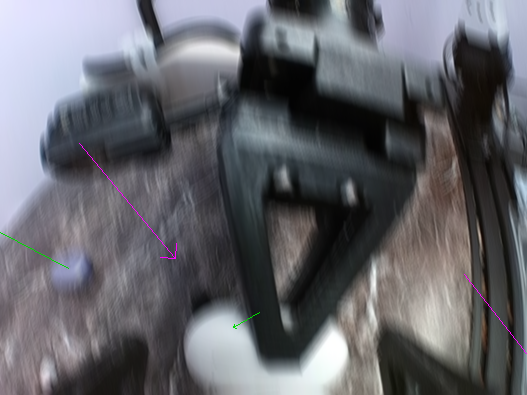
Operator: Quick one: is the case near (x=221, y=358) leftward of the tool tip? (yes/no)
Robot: Yes.
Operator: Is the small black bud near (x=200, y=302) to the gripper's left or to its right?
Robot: I'd say left.
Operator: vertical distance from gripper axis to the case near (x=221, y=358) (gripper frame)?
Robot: Estimate: 0.2cm down.
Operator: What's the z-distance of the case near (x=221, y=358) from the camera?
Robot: Estimated at 9.0cm.
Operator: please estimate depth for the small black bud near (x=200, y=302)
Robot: Depth: 24.4cm.
